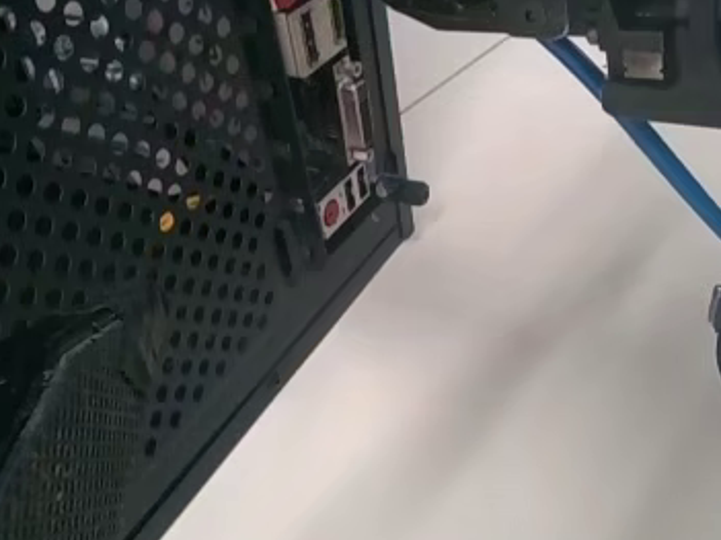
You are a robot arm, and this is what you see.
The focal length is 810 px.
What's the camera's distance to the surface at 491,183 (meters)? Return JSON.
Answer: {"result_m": 0.339}
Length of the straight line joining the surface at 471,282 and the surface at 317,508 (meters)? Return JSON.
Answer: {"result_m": 0.103}
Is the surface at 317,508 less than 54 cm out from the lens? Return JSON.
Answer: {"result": true}
